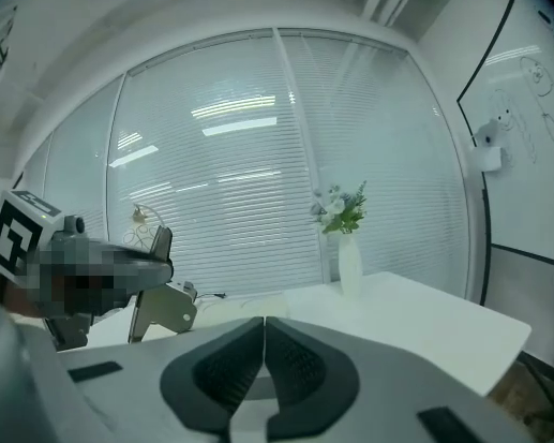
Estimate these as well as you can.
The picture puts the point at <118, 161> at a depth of 640 mm.
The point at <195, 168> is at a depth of 662 mm.
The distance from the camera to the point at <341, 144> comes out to 696 mm.
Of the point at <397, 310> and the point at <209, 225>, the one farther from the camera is the point at <209, 225>.
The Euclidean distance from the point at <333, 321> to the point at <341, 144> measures 709 mm.
